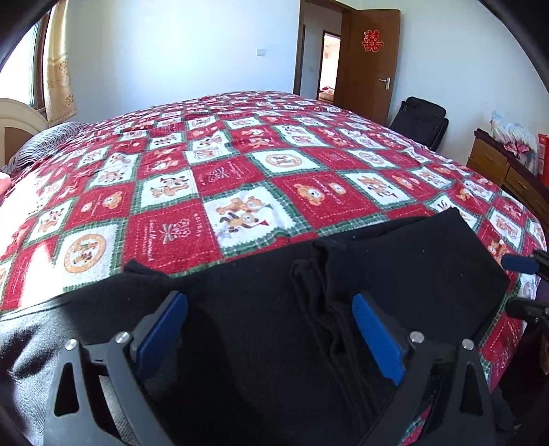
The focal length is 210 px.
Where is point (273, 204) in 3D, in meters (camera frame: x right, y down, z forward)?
(0.006, -0.030, 0.212)

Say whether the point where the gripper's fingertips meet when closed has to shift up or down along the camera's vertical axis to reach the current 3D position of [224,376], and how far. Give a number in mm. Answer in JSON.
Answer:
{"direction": "down", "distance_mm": 37}

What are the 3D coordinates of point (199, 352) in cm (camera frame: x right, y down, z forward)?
(-3.6, 6.2, 9.3)

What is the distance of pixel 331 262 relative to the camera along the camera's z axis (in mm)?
118

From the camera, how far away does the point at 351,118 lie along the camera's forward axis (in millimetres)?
683

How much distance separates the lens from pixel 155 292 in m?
0.11

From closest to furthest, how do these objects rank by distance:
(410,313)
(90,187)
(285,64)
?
(410,313)
(90,187)
(285,64)

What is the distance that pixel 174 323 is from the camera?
3.46 inches

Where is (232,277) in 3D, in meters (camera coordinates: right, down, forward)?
(-0.021, 0.026, 0.124)

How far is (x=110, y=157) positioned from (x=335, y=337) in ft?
1.56

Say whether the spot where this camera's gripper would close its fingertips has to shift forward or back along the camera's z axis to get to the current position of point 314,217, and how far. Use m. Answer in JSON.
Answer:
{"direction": "forward", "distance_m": 0.066}

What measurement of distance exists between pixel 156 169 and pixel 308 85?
4.42 meters

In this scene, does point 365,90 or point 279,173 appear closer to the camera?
point 279,173

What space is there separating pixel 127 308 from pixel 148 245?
75mm

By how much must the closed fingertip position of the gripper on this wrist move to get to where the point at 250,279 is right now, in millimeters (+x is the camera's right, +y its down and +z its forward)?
(-10, -8, -6)

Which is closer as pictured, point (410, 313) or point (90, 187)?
point (410, 313)

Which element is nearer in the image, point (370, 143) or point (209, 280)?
point (209, 280)

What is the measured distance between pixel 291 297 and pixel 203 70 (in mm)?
2329

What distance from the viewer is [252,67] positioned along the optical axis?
68.41 inches

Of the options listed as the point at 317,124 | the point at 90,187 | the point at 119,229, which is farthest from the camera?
the point at 317,124

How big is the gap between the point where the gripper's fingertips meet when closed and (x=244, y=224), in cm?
7.6

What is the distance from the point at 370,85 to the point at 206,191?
272.0 cm

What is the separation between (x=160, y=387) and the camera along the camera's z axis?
77mm

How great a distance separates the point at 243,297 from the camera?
0.12 metres

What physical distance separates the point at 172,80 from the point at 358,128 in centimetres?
196.7

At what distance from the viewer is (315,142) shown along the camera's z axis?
1.281 ft

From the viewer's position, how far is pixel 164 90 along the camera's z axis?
60.60 inches
